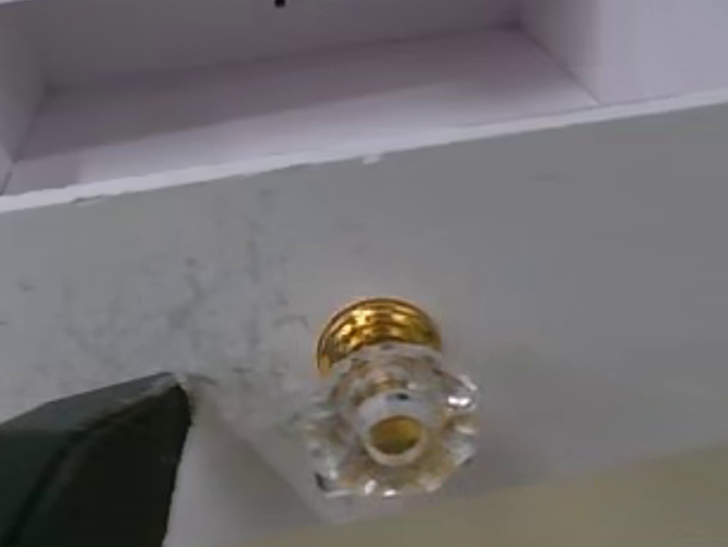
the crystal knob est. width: 2 centimeters
